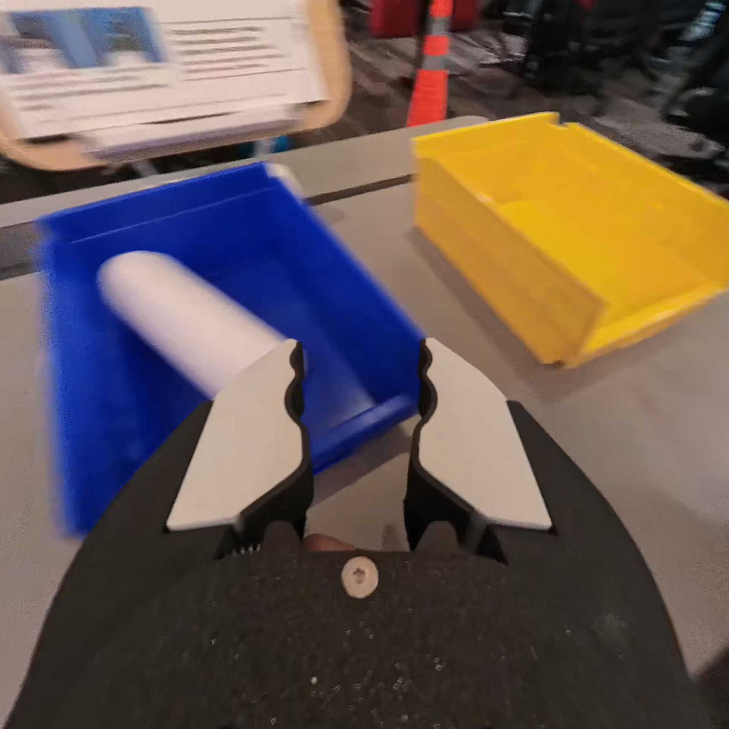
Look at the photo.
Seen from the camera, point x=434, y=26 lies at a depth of 139 centimeters.
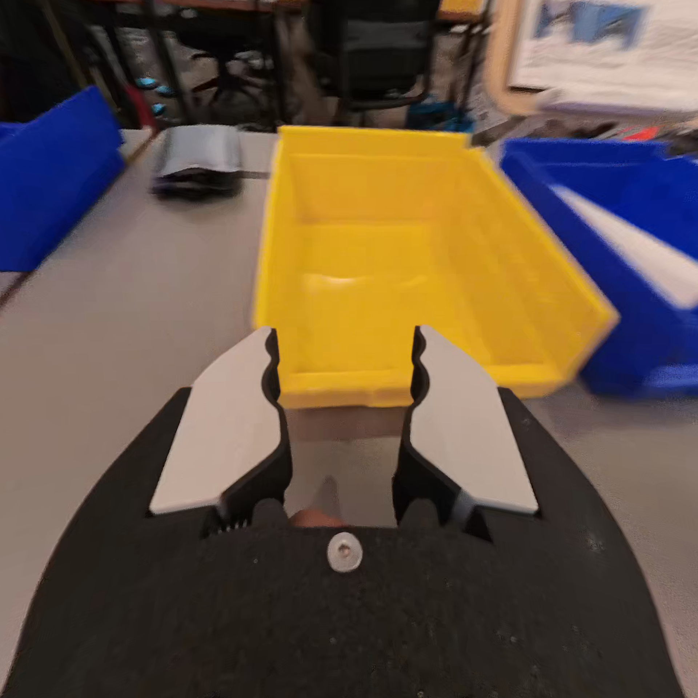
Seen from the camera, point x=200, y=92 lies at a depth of 249 centimeters.
